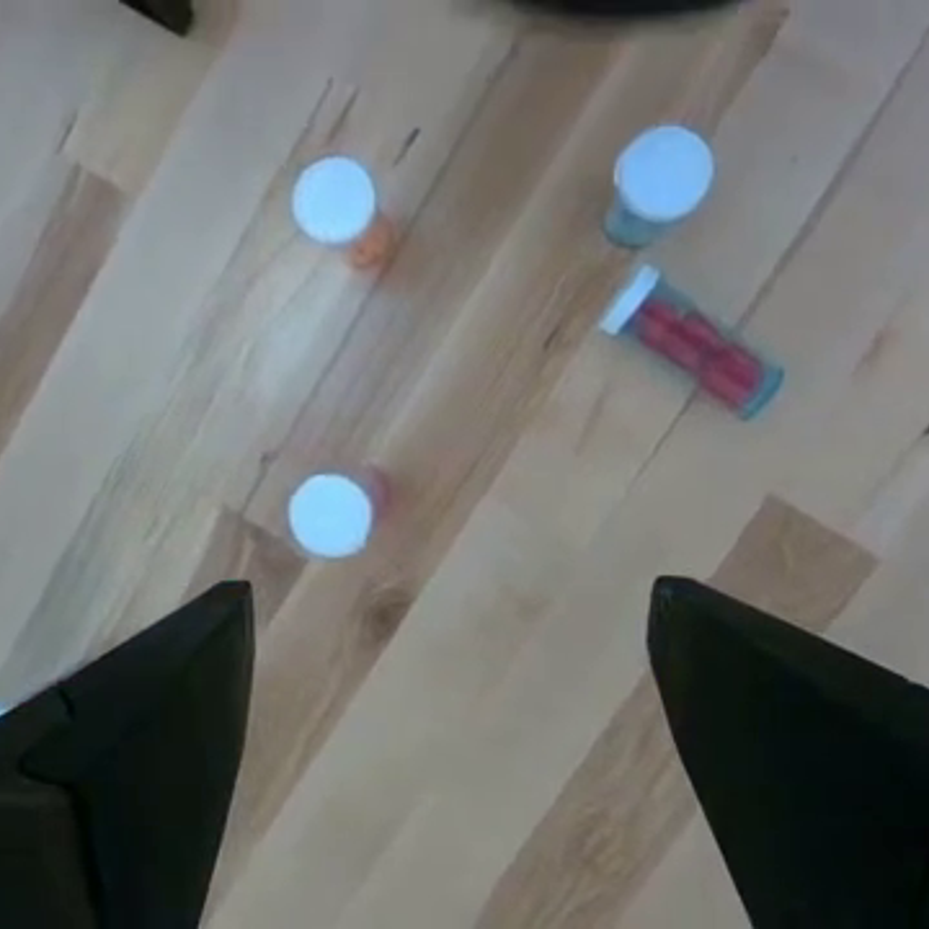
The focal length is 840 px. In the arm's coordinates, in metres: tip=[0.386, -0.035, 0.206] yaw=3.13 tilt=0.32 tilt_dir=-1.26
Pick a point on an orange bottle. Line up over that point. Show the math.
Orange bottle: pixel (341, 207)
Going straight down, the gripper lands at: (463, 499)
Offset right in the picture ≈ -0.036 m
Offset up in the picture ≈ 0.095 m
Picture right, in the arm's axes = (cos(yaw), sin(yaw)) = (cos(3.13), sin(3.13)) = (-1.000, 0.012)
Picture up, in the arm's axes = (-sin(yaw), cos(yaw)) = (-0.012, -1.000)
Move = offset right × picture right + offset up × picture up = -0.036 × (-1.000, 0.012) + 0.095 × (-0.012, -1.000) = (0.035, -0.095) m
Target = tip + move = (0.386, -0.035) + (0.035, -0.095) = (0.421, -0.130) m
Length of the move = √(0.035² + (-0.095)²) = 0.101 m
Lined up before the move (within 0.02 m)? 0.101 ≥ 0.02, so no
